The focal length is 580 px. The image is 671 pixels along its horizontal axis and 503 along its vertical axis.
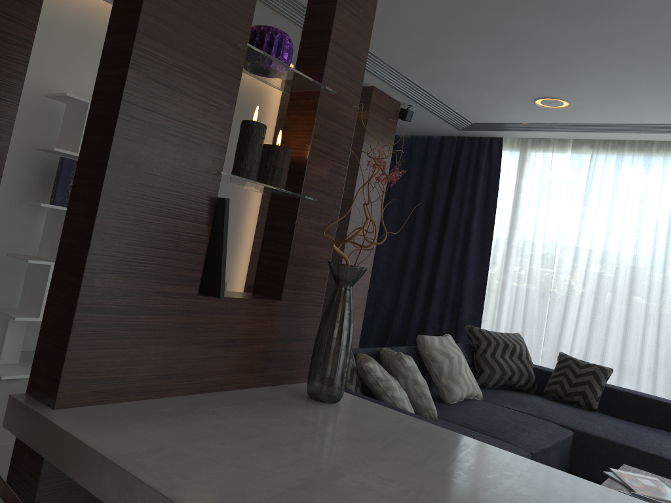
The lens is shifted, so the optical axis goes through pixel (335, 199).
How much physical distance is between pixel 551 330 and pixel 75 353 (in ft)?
16.3

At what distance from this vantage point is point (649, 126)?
4588 mm

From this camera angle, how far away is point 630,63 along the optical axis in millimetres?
3477

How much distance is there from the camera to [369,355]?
11.1 ft

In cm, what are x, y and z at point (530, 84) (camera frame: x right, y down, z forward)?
(140, -82, 414)

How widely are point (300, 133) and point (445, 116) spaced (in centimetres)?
407

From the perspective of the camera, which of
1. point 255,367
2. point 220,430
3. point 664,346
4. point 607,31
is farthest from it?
point 664,346

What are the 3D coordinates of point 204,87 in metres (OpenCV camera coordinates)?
(-0.28, -0.24, 1.23)

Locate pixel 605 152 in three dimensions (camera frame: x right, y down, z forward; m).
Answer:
(2.46, -0.43, 5.27)

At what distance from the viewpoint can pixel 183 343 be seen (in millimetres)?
1248

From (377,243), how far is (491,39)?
258cm

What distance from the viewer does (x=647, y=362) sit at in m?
4.80

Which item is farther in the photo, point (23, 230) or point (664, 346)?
point (664, 346)

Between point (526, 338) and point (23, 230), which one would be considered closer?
point (23, 230)

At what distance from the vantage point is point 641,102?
4.09m

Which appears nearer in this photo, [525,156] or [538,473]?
[538,473]

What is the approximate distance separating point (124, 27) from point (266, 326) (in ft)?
2.51

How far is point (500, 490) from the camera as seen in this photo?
104cm

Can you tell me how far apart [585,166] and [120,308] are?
16.7 ft

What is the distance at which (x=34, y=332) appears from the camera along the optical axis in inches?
156

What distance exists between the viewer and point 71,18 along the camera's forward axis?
3.97m

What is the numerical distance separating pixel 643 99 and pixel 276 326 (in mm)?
3576

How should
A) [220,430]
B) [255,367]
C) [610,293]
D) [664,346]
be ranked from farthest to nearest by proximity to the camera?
1. [610,293]
2. [664,346]
3. [255,367]
4. [220,430]
